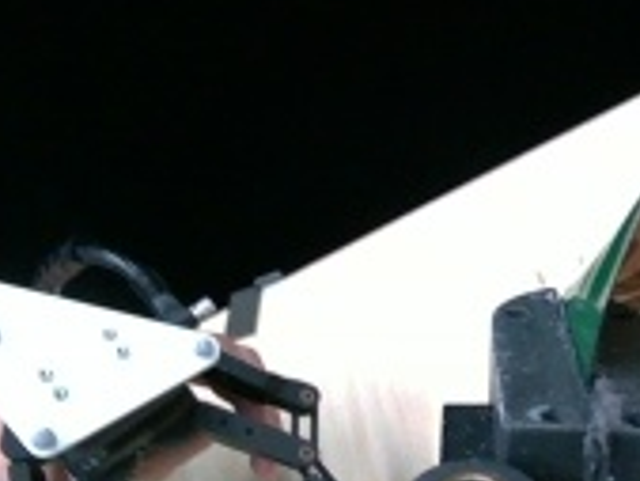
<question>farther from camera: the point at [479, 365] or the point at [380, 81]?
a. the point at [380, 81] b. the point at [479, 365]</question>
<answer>a.</answer>
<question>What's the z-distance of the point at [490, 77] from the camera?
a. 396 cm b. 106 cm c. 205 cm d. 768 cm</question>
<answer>b.</answer>
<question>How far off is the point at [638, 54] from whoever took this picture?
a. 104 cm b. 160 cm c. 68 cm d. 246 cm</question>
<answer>a.</answer>
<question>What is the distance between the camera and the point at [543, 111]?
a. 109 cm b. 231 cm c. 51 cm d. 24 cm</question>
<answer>a.</answer>
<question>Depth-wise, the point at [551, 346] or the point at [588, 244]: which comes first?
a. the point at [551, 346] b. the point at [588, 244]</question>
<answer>a.</answer>
